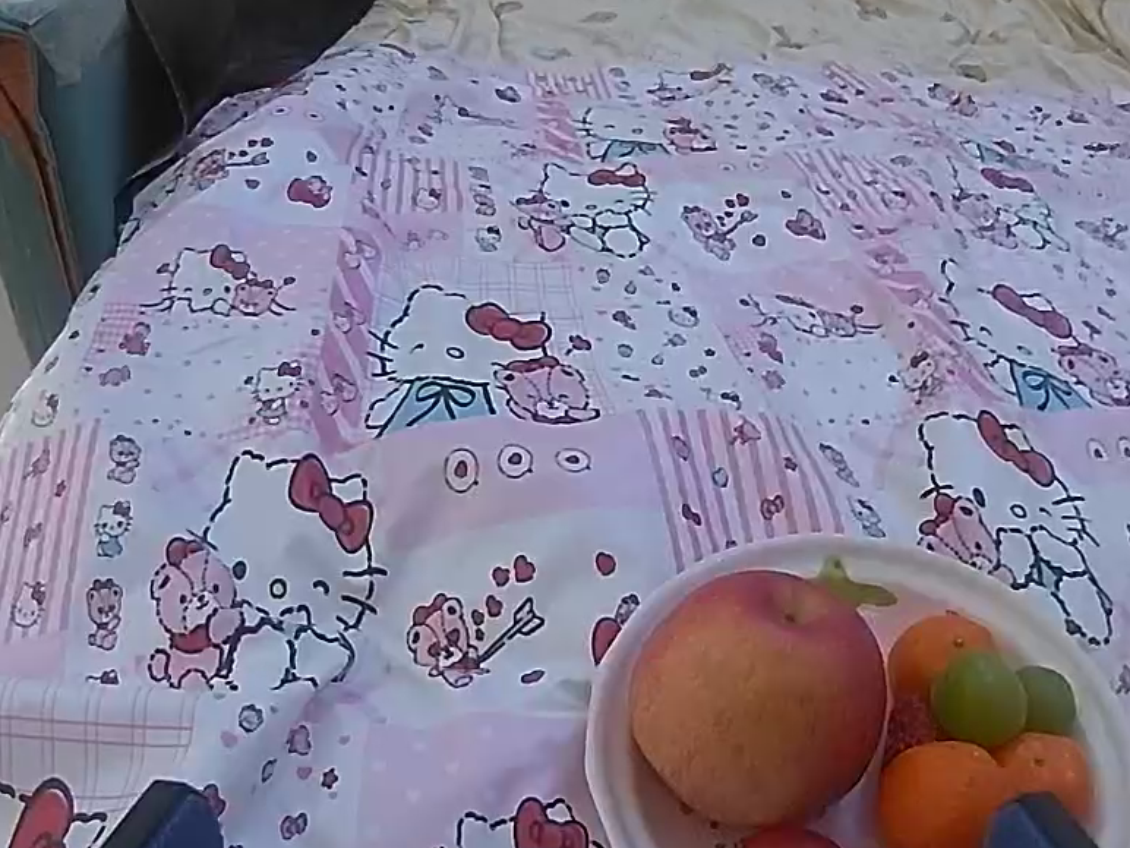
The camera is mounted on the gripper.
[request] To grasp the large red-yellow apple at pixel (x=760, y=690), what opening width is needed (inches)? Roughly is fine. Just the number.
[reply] 3
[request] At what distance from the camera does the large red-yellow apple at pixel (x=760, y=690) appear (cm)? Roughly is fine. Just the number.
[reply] 25
